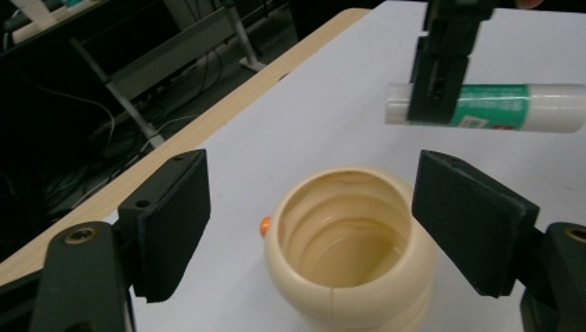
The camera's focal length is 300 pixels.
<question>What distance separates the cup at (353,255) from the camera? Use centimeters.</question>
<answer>approximately 25.7cm</answer>
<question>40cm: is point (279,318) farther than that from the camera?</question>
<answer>no</answer>
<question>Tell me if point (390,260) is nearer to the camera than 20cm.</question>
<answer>no</answer>
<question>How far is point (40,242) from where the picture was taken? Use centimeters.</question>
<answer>approximately 41.7cm</answer>
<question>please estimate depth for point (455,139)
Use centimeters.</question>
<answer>approximately 31.5cm</answer>
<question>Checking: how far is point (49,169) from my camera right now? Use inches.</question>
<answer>approximately 60.7in</answer>
